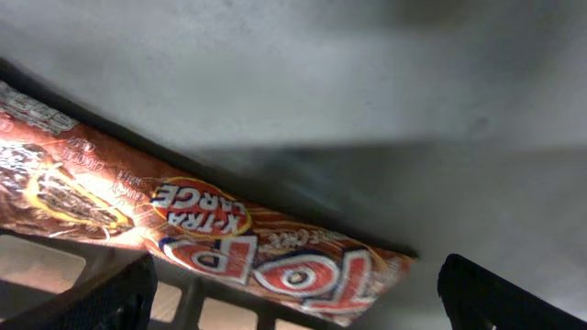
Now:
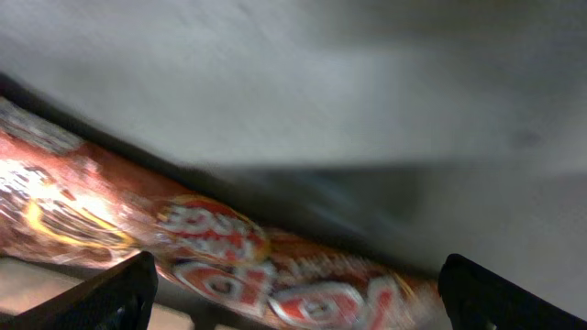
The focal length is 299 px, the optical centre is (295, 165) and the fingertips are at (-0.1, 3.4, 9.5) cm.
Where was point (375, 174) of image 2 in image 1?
[352, 153]
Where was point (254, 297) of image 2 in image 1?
[239, 269]
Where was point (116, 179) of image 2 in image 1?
[111, 159]
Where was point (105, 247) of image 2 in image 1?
[99, 225]
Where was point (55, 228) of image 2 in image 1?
[52, 205]
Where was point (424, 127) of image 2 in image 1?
[396, 110]
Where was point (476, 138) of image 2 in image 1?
[443, 121]
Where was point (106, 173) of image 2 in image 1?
[101, 153]
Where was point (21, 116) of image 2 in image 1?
[18, 98]
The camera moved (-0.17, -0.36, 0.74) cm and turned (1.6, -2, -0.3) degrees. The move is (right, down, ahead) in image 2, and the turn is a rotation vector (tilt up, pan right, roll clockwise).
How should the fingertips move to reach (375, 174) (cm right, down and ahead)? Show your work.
In image 1: (352, 153)
Lens distortion: small
Corrected for the turn = (352, 153) rotated by (-1.6, 2, 0.3) degrees = (363, 162)
Disparity in x = 363 - 375 = -12 px
Pixels from centre = 363 - 295 = 68 px
Depth = (focal length * move right - pixels from centre * move ahead) / disparity = (299 * (-0.17) - 68 * 0.74) / (-12) = (-50.83 - 50.32) / (-12) = -101.15 / (-12) = 8.4 cm
Right of the camera = (x - centre x) * depth / focal length = (375 - 295) * 8.4 / 299 = 2.2 cm
Down from the camera = (y - centre y) * depth / focal length = (174 - 165) * 8.4 / 299 = 0.3 cm
Offset = (right, down, depth) - fingertips = (2.2, 0.3, 8.4) - (-0.1, 3.4, 9.5) = (2.3, -3.1, -1.1) cm
Between the fingers? no
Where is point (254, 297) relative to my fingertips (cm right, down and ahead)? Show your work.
In image 1: (239, 269)
Lens distortion: small
Corrected for the turn = (239, 269) rotated by (-1.6, 2, 0.3) degrees = (249, 278)
Disparity in y = 278 - 297 = -19 px
Pixels from centre = 278 - 165 = 113 px
Depth = (focal length * move down - pixels from centre * move ahead) / disparity = (299 * (-0.36) - 113 * 0.74) / (-19) = (-107.64 - 83.62) / (-19) = -191.26 / (-19) = 10.1 cm
Right of the camera = (x - centre x) * depth / focal length = (254 - 295) * 10.1 / 299 = -1.4 cm
Down from the camera = (y - centre y) * depth / focal length = (297 - 165) * 10.1 / 299 = 4.5 cm
Offset = (right, down, depth) - fingertips = (-1.4, 4.5, 10.1) - (-0.1, 3.4, 9.5) = (-1.3, 1.1, 0.6) cm
Between the fingers? maybe
